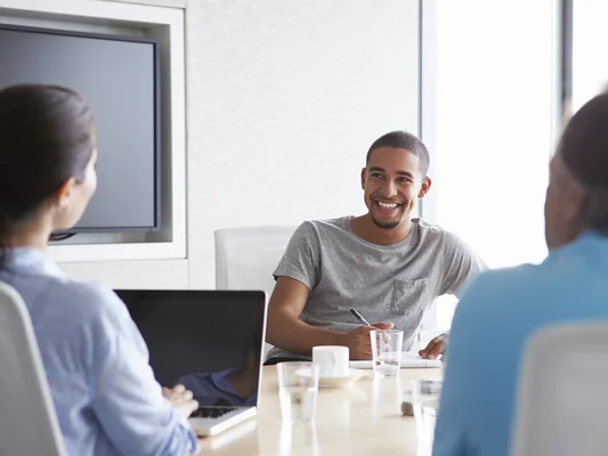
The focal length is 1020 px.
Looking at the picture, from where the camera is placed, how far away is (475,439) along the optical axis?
1217 mm

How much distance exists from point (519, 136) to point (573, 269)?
441 centimetres

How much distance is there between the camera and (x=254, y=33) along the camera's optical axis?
15.7ft

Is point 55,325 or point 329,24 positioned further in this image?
point 329,24

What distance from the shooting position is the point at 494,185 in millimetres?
5505

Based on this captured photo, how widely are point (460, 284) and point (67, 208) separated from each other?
191cm

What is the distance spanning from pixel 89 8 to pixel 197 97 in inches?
24.5

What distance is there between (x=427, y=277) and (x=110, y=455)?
6.02 feet

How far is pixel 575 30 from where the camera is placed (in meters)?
5.08

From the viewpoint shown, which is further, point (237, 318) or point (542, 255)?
point (542, 255)

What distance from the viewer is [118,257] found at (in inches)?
174

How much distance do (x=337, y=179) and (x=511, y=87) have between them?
1116mm

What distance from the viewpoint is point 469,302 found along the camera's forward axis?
121cm

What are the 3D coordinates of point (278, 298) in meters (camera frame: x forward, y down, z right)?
(3.03, 0.21, -0.07)

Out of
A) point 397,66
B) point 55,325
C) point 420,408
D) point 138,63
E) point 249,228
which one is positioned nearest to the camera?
point 55,325

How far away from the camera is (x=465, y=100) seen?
5.53 metres

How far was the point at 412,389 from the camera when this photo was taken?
1836mm

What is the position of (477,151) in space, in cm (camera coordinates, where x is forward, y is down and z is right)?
(553, -42, 94)

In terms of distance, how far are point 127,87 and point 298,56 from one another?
916 mm

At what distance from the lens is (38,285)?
4.69 ft

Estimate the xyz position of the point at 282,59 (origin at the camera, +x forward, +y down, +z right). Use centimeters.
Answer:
(489, -80, -10)

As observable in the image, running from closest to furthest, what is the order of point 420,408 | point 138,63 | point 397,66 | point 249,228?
point 420,408 → point 249,228 → point 138,63 → point 397,66

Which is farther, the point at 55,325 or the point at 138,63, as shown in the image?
the point at 138,63
